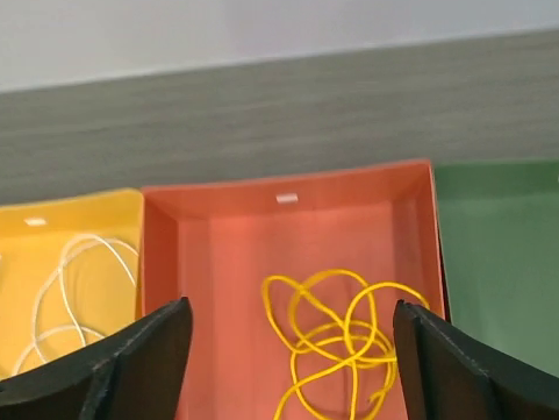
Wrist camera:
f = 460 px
1. If this photo were printed on thin paper, held up to a light and viewed from the back, on which side would the yellow tray at [29, 233] be: right or left?
A. right B. left
A
2. If you read the photo like a line of Hebrew text, does the yellow tray at [29, 233] come after or before the middle?
A. after B. before
A
